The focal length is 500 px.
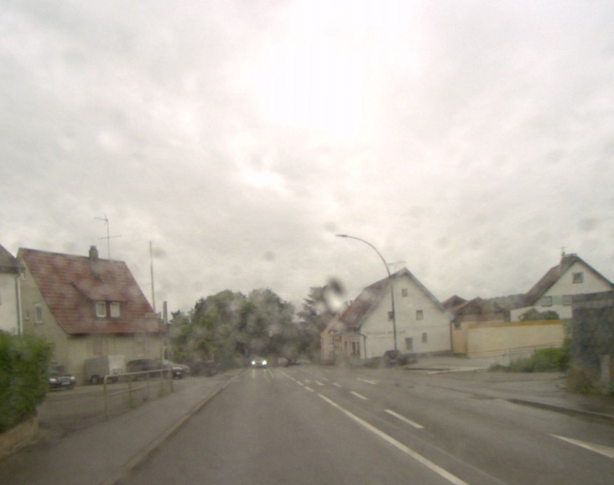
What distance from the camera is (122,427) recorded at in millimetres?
10114

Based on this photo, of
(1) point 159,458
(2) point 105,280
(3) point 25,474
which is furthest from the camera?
(2) point 105,280

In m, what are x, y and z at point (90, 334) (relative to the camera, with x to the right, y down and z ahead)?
(-14.57, 6.07, 31.98)

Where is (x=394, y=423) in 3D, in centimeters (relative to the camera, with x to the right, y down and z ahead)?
(194, 405, 1097)

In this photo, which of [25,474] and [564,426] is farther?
[564,426]

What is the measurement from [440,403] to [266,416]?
5588 millimetres

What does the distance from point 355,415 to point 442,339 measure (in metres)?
42.8

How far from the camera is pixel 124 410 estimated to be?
530 inches

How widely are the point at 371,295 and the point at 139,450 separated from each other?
59309mm

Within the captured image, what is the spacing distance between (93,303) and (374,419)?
28.0 m

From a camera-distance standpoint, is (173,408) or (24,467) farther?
(173,408)

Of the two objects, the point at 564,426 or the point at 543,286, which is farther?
the point at 543,286

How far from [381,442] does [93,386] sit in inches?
961

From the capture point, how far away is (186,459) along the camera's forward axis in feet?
23.6

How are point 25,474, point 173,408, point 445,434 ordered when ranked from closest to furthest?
point 25,474
point 445,434
point 173,408

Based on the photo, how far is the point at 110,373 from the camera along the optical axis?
30228mm

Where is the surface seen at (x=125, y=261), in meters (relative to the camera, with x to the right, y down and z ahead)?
(-15.44, 1.61, 41.95)

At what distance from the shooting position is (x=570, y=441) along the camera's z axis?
8667 mm

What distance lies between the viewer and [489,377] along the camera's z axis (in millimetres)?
24822

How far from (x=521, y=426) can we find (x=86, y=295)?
3126cm

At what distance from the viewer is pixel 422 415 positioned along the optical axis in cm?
1238

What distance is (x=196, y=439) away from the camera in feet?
29.6

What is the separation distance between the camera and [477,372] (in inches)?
1105
